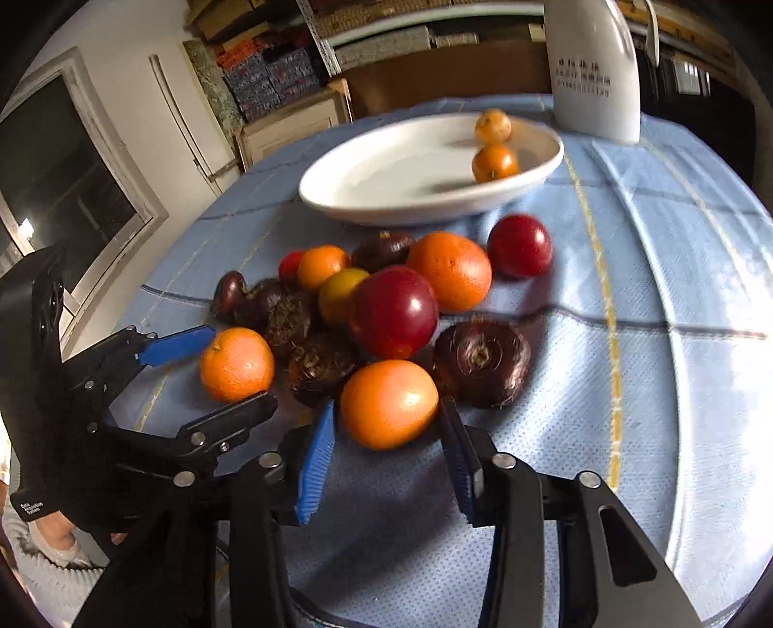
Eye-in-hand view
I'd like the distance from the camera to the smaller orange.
about 10.7 cm
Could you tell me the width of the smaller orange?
about 4.0 cm
